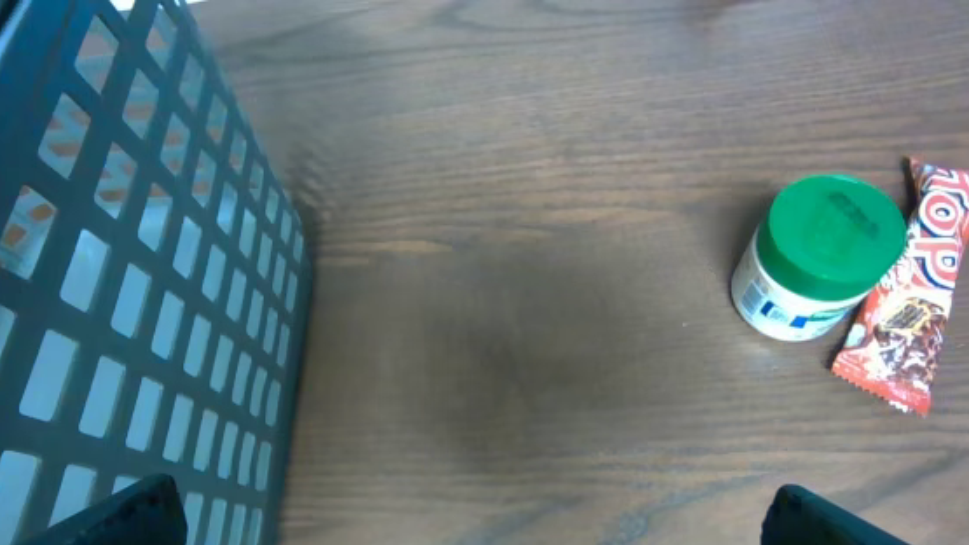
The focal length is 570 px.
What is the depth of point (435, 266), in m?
0.41
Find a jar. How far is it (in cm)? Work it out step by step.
Location: (826, 243)
Edges: (750, 324), (874, 187)
Apparent size = sqrt((874 - 750)**2 + (324 - 187)**2) = 185 px
True size ~ 9.9 cm
Depth = focal length * true size / apparent size = 570 * 9.9 / 185 = 30.5 cm
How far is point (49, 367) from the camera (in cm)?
17.2
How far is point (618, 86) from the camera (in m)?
0.46
